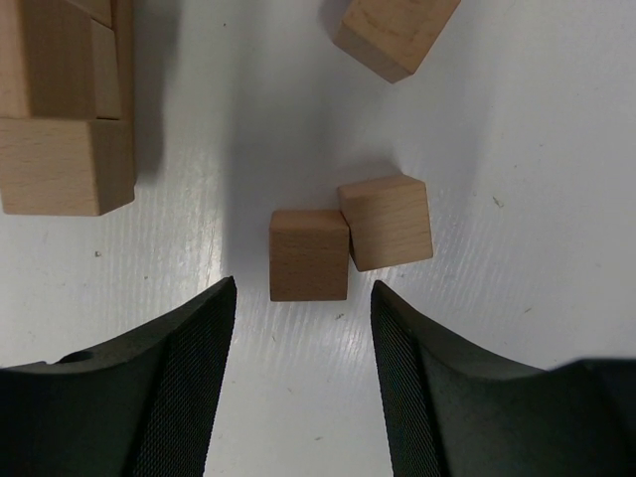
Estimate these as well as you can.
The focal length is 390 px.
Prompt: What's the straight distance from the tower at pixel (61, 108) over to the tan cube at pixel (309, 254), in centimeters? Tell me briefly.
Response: roughly 8.7 cm

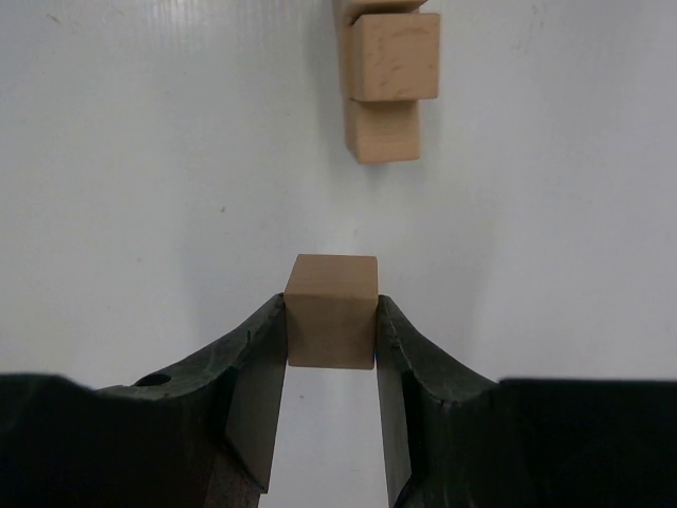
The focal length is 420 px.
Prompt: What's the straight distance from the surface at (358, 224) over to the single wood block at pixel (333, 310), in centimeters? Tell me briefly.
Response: roughly 15.7 cm

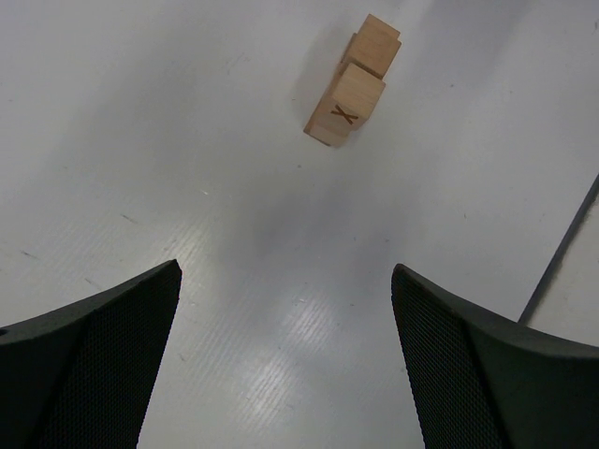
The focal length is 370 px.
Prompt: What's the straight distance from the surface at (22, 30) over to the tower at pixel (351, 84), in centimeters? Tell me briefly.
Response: roughly 29.3 cm

